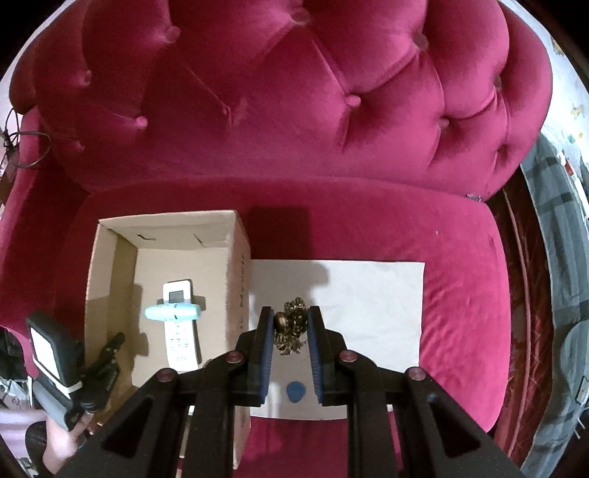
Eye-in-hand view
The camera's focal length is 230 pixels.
Which is the more faraway one, the surface at 198,120 or the surface at 367,220? Answer: the surface at 367,220
How far is the surface at 150,403 from me, looking through this camera (centimeters)? Answer: 5.1 cm
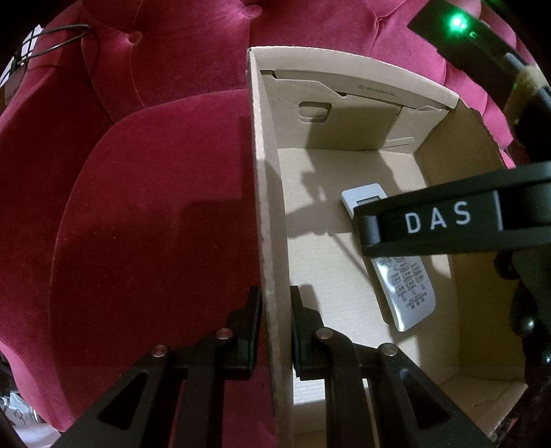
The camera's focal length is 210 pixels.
Which is the more faraway one, the surface at 259,56 or the surface at 123,233? Answer: the surface at 123,233
How far is the surface at 134,268 from me, looking through this camera (centimeters)? Answer: 17.0 cm
